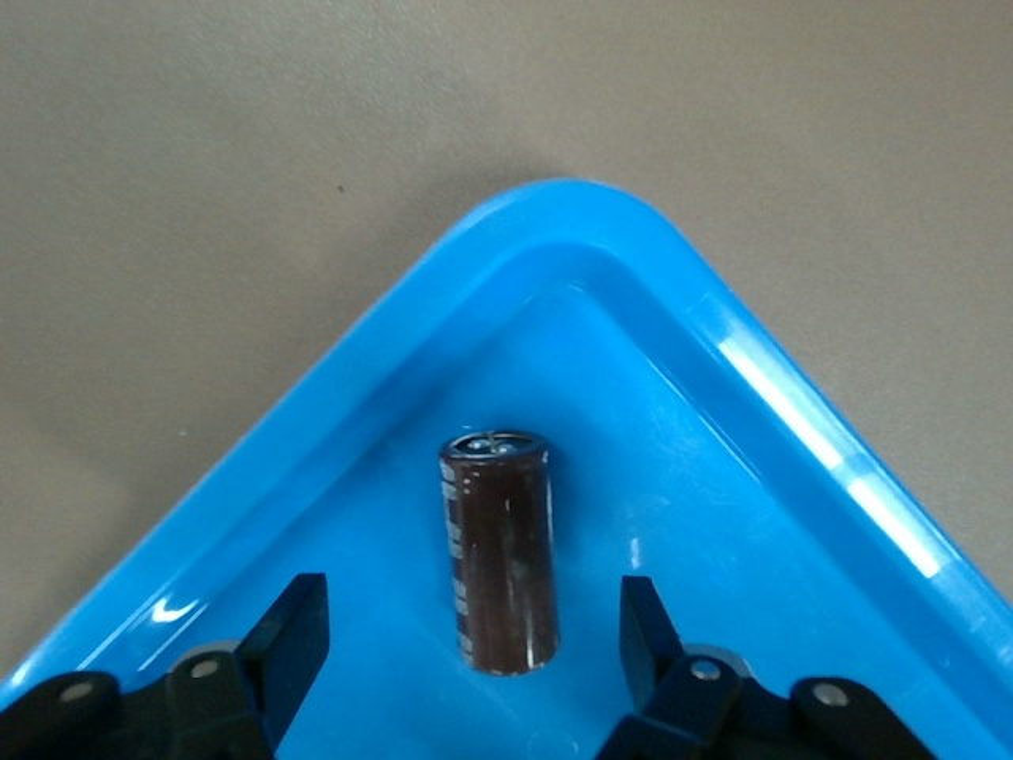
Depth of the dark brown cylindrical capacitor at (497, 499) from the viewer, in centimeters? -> I'd say 15.7 cm.
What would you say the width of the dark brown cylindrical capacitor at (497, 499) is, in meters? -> Just about 0.027 m.
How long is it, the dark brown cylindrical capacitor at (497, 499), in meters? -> around 0.065 m
